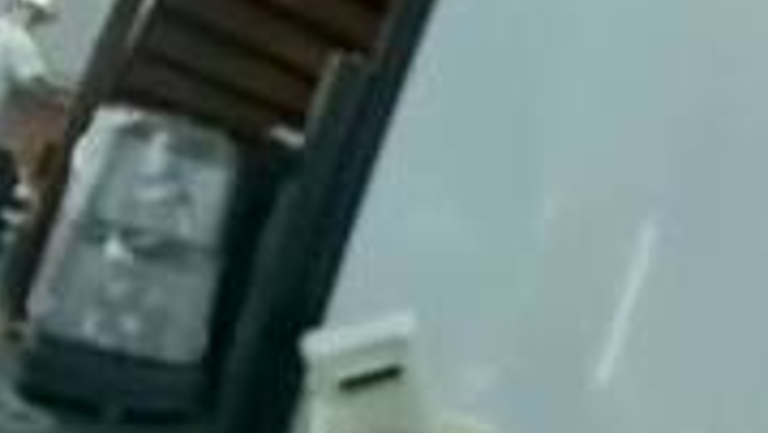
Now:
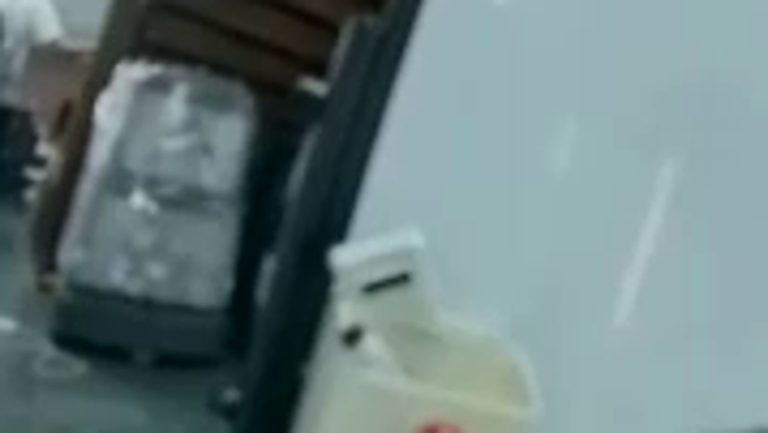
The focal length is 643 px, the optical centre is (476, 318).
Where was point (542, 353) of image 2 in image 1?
out of view
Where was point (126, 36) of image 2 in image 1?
[108, 81]
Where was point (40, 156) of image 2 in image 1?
[19, 199]
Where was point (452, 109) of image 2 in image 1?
[451, 162]
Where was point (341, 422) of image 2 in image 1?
out of view
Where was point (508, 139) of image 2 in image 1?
[515, 199]
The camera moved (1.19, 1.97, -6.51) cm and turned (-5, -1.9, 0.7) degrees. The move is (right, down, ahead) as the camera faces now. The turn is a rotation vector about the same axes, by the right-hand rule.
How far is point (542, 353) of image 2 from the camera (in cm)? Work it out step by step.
Same point in image 1: out of view, so can't triangulate
Depth ≈ 46.3 cm
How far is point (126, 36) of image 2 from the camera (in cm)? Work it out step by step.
Same point in image 1: (108, 81)
Lens distortion: too large to triangulate
Depth ≈ 253.5 cm
